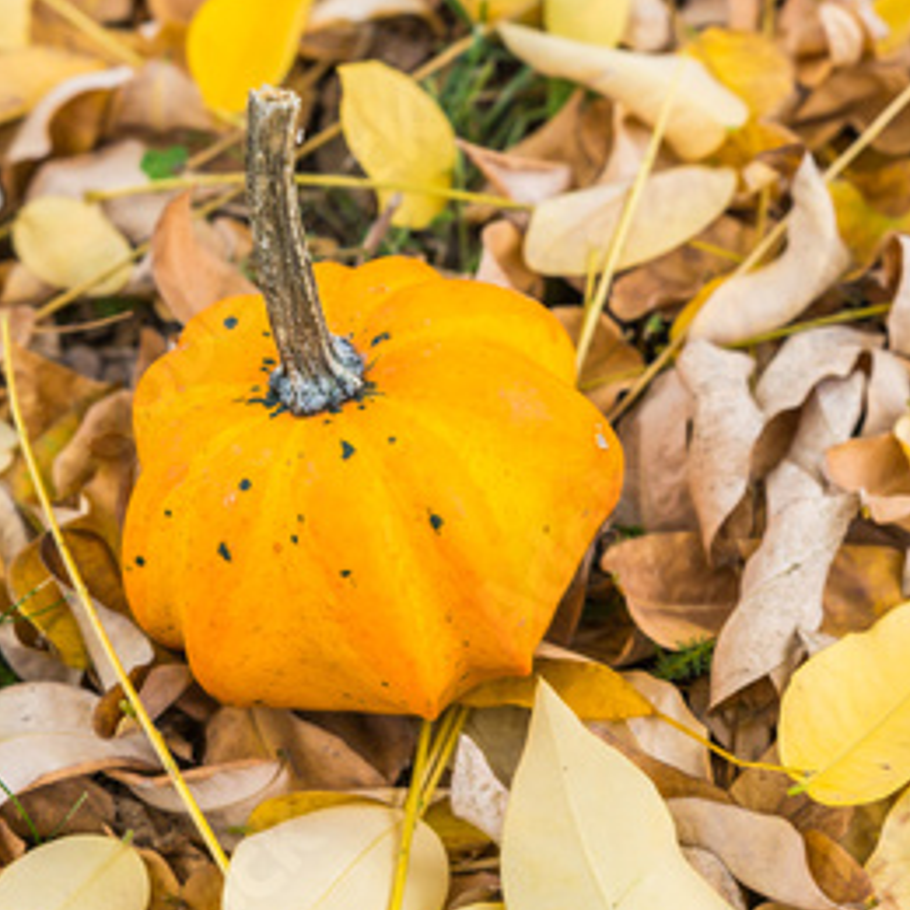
Prompt: Between the spot at (726, 302) and the pumpkin at (362, 477), which is at greater depth?
(A) the pumpkin at (362, 477)
(B) the spot at (726, 302)
Response: B

Prompt: Now find how far the spot at (110, 250) is from the yellow leaf at (624, 901).
(A) 178 cm
(B) 20 cm
(C) 85 cm
(D) 41 cm
Response: B

Prompt: Is the distance from the camera to the pumpkin stem at (292, 267) greater than the distance to the spot at (110, 250)?
(A) No
(B) Yes
Response: A

